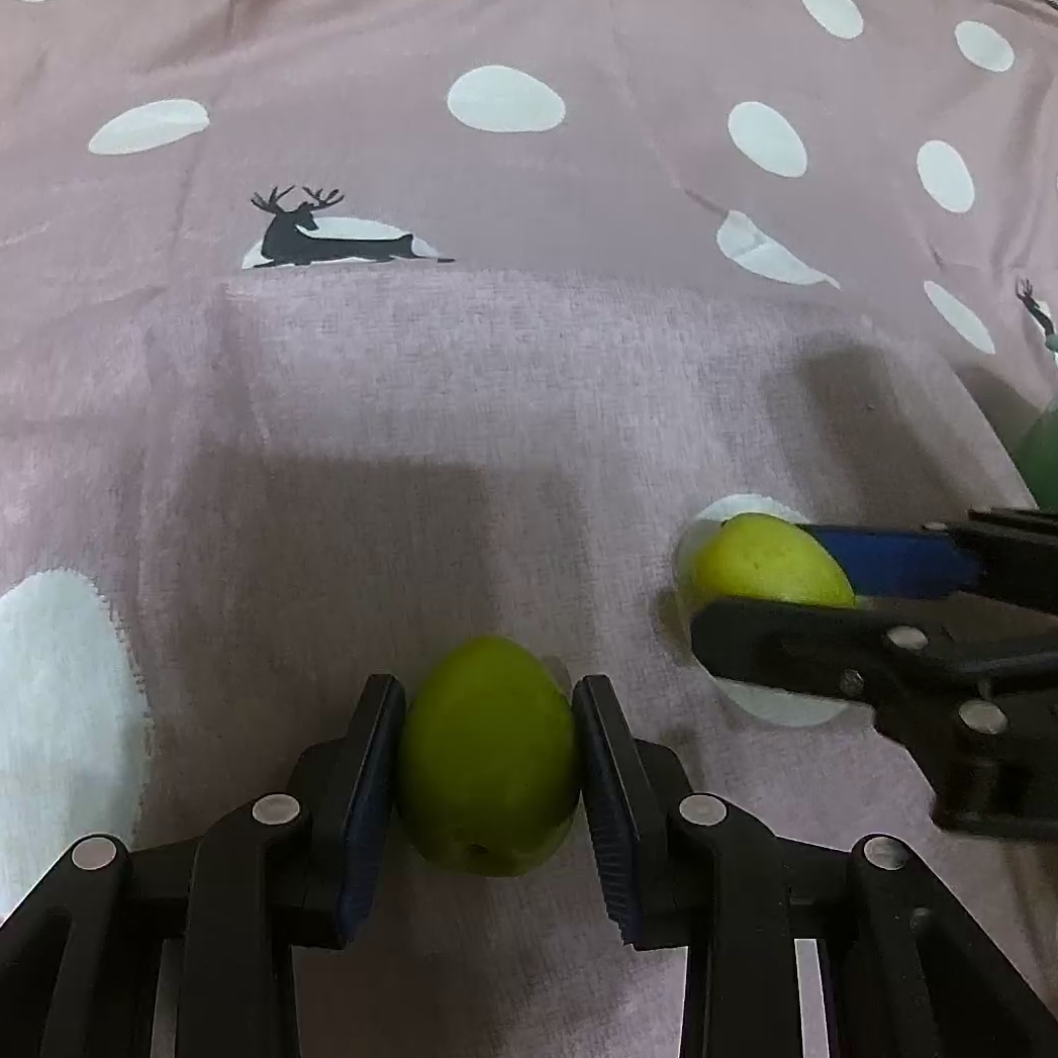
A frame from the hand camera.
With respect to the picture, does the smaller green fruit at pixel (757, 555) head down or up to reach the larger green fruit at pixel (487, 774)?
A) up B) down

B

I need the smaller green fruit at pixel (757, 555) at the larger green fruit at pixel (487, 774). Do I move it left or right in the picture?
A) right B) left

B

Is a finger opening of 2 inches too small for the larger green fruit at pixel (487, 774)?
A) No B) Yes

A

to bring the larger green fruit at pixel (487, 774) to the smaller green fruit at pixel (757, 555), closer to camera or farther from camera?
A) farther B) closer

A

